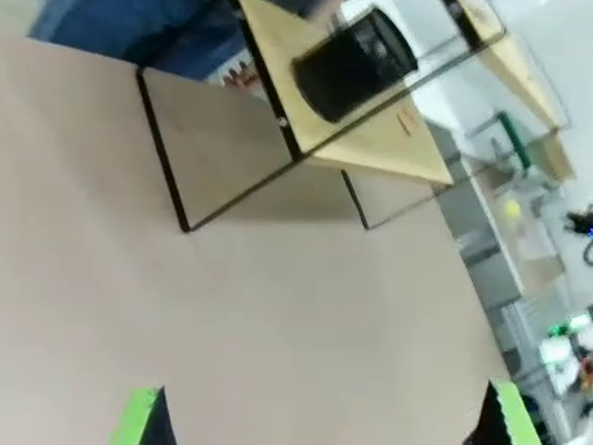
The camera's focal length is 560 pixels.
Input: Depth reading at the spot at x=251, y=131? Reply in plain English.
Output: The spot at x=251, y=131 is at a depth of 744 millimetres.
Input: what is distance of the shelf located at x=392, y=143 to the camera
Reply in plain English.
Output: Along the camera's viewing axis, the shelf located at x=392, y=143 is 671 millimetres out.
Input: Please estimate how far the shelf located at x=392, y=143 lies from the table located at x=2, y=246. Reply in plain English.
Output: The distance from the shelf located at x=392, y=143 to the table located at x=2, y=246 is 460 millimetres.
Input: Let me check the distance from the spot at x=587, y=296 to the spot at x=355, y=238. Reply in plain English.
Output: The 3D distance between the spot at x=587, y=296 and the spot at x=355, y=238 comes to 2444 millimetres.
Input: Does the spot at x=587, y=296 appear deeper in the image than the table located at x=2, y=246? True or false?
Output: true
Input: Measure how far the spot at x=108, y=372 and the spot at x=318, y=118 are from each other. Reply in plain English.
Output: In the real scene, the spot at x=108, y=372 and the spot at x=318, y=118 are separated by 303 millimetres, point to point.
